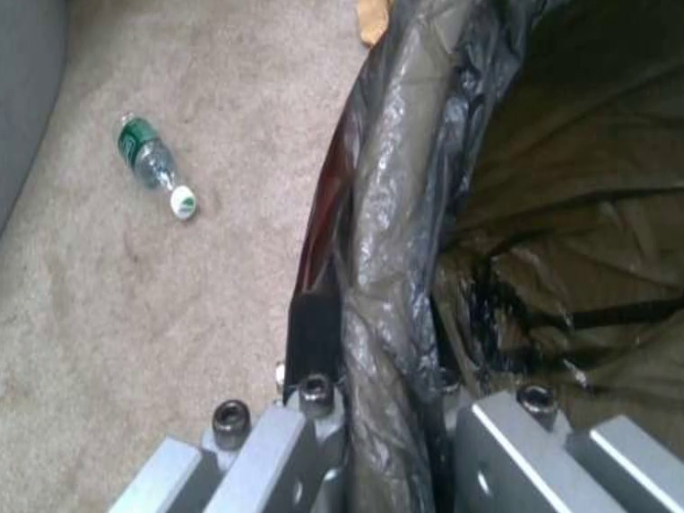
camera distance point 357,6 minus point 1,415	37.5 cm
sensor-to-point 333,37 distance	84.2 cm
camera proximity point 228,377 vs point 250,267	Point 228,377
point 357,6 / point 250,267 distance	51.2 cm
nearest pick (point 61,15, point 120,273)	Point 120,273
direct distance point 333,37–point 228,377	54.7 cm
